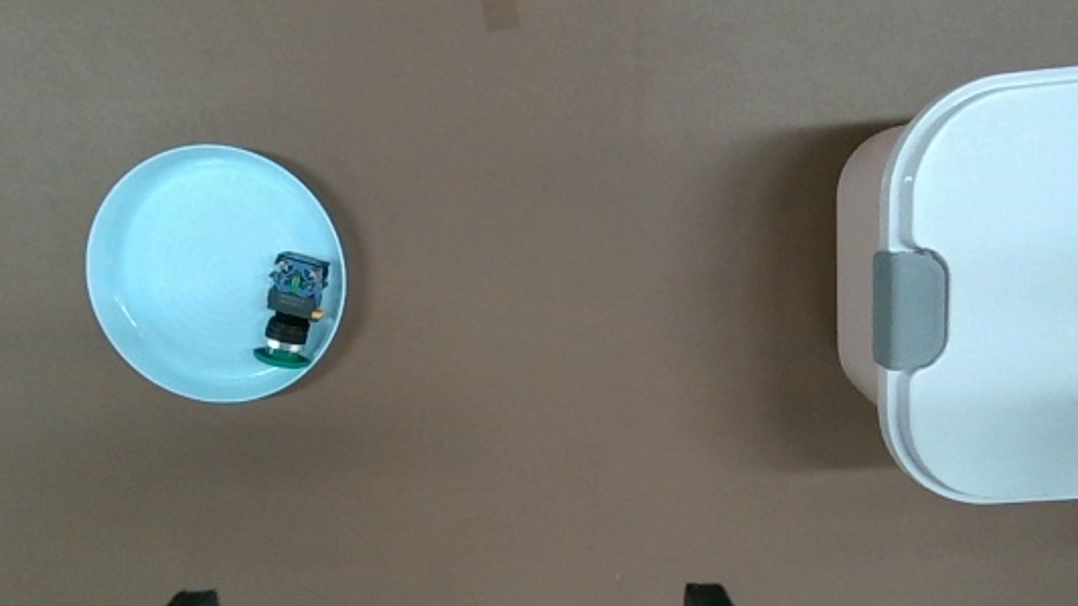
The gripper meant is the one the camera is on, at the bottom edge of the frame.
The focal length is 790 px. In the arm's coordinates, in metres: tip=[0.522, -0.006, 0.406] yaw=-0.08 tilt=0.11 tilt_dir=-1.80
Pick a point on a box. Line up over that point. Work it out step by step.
Box: pixel (1030, 319)
Where the gripper would land: (502, 278)
Offset right in the image: about 0.287 m
Offset up in the image: about -0.001 m
Image right, in the arm's axes = (cos(yaw), sin(yaw)) = (cos(-0.08), sin(-0.08)) = (0.997, -0.080)
Image up, in the arm's axes = (-sin(yaw), cos(yaw)) = (0.080, 0.997)
Move = offset right * image right + offset up * image up = 0.287 * (0.997, -0.080) + (-0.001) * (0.080, 0.997) = (0.286, -0.024) m
Target = tip + move = (0.522, -0.006) + (0.286, -0.024) = (0.808, -0.030) m
Distance to move = sqrt(0.286^2 + (-0.024)^2) = 0.287 m
Lined up before moving (within 0.02 m)? 0.287 >= 0.02, so no
